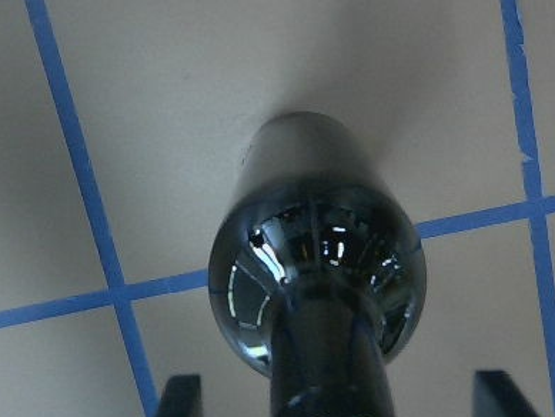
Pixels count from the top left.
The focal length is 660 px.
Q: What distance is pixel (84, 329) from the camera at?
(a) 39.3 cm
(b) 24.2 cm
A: (a) 39.3 cm
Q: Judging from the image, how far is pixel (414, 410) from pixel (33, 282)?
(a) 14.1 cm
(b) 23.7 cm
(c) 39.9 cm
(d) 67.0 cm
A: (b) 23.7 cm
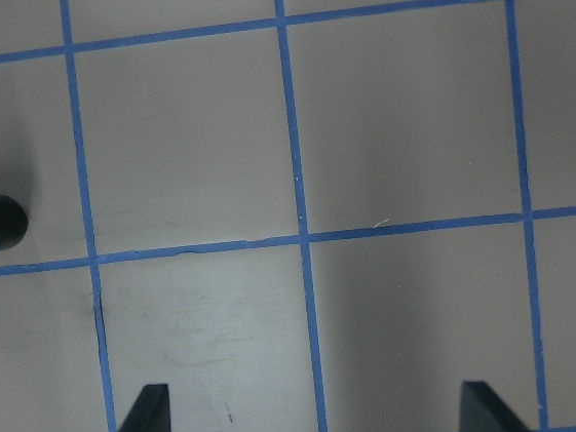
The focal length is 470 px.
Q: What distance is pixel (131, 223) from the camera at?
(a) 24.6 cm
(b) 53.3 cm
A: (b) 53.3 cm
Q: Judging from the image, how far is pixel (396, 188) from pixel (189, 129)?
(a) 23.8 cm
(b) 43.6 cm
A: (a) 23.8 cm
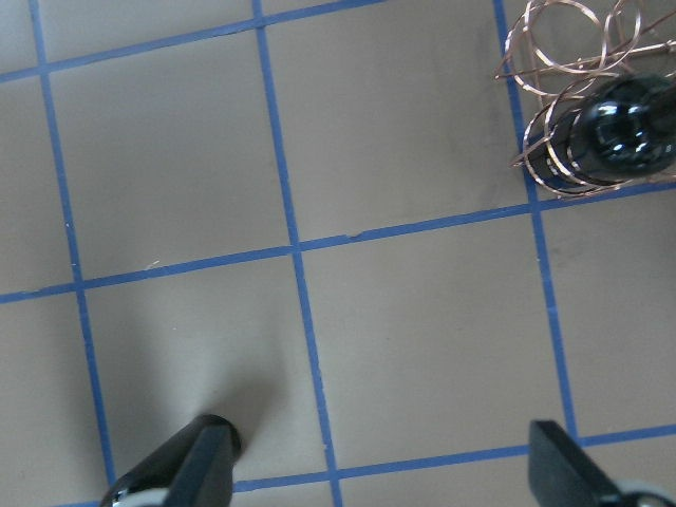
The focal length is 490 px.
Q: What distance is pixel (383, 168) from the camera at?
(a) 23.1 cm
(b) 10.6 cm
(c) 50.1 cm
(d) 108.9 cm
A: (c) 50.1 cm
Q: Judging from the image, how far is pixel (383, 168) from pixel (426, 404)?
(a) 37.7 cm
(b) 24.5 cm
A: (b) 24.5 cm
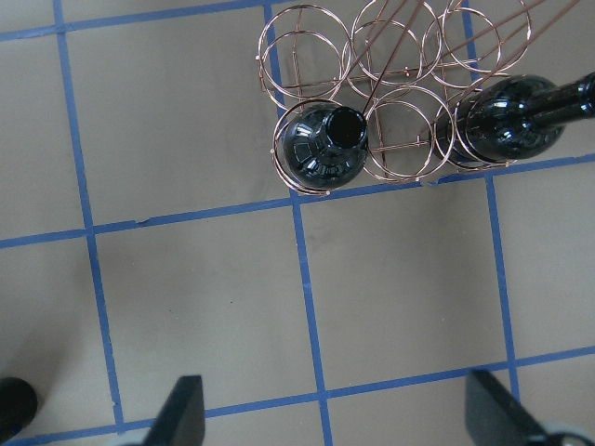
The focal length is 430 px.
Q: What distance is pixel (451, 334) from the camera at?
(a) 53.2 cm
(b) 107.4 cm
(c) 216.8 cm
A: (a) 53.2 cm
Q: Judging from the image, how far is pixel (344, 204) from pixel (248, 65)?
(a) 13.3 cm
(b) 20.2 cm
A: (b) 20.2 cm
